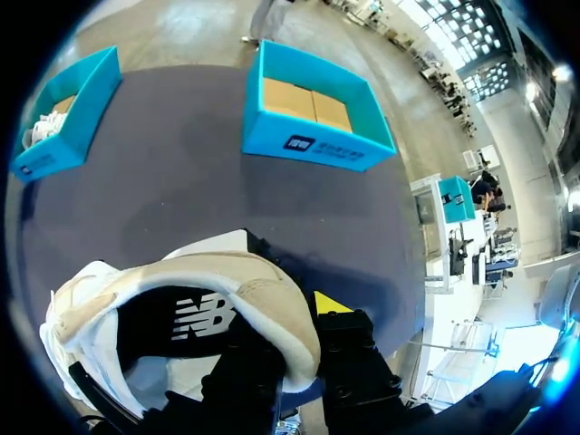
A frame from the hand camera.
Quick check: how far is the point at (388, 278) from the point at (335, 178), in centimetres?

They're about 34.9 centimetres apart.

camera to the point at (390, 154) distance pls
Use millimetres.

Depth: 446 millimetres.

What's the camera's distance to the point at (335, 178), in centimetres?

Looks like 50.4 centimetres.

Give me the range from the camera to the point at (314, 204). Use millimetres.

Its depth is about 455 millimetres.

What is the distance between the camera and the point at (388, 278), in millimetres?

About 542 millimetres.

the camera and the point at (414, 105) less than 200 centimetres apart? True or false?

false

